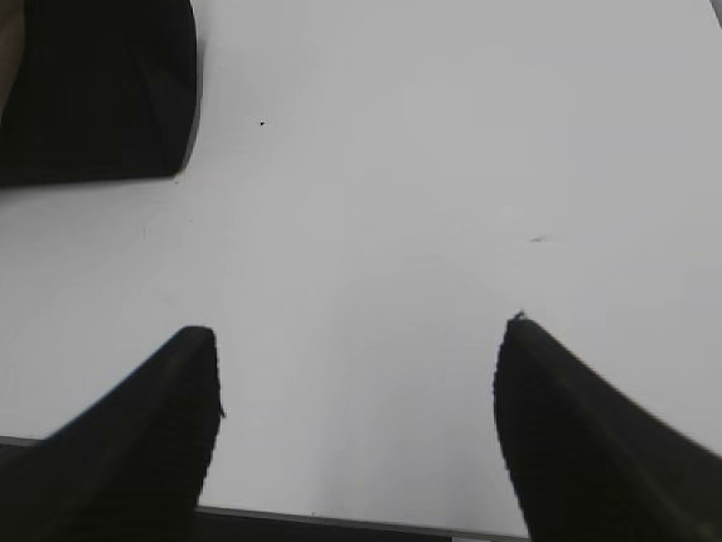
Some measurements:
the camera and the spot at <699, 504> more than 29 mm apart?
Yes
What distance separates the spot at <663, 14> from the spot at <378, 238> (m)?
Looks like 0.35 m.
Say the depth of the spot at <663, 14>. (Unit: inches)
Roughly 21 in from the viewpoint.
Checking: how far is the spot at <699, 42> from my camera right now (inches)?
Around 21 in.
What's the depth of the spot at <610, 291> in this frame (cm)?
Roughly 40 cm.
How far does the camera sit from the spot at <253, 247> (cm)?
Looks like 41 cm.
